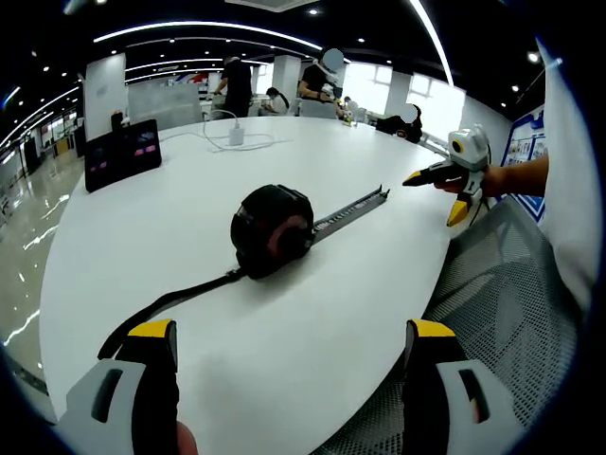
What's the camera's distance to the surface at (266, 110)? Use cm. 279.9 centimetres
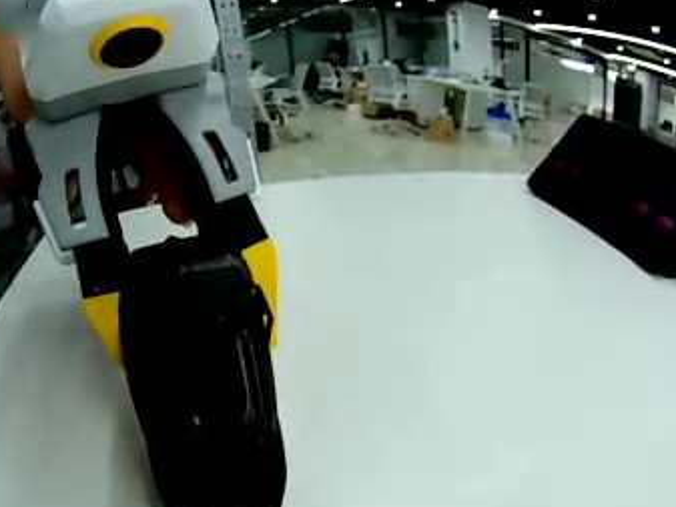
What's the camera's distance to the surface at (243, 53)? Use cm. 83.2 centimetres
